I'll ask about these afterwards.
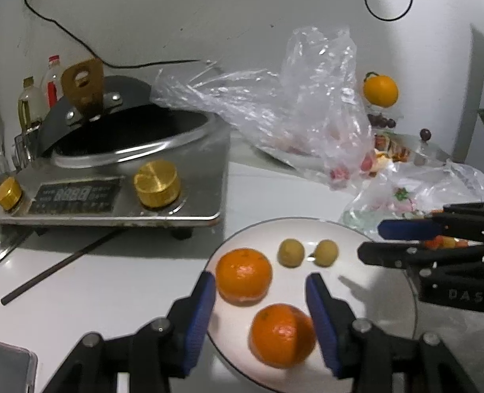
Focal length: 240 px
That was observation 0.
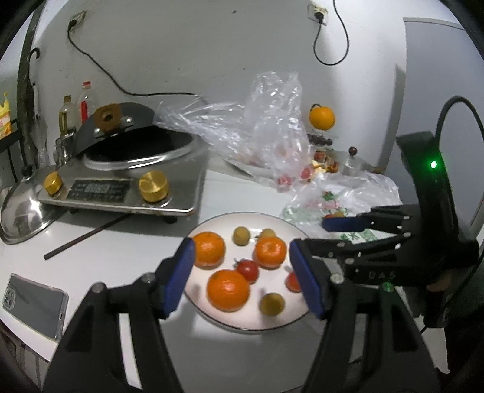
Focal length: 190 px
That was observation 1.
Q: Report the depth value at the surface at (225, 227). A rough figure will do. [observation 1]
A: about 0.27 m
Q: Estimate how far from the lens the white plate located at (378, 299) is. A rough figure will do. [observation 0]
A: about 0.18 m
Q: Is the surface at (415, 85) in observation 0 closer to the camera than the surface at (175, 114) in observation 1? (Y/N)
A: N
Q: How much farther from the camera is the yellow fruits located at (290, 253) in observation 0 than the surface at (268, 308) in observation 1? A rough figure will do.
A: 0.05 m
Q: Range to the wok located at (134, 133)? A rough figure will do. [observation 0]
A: about 0.29 m
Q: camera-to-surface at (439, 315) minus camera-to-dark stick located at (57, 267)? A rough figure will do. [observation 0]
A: about -0.06 m
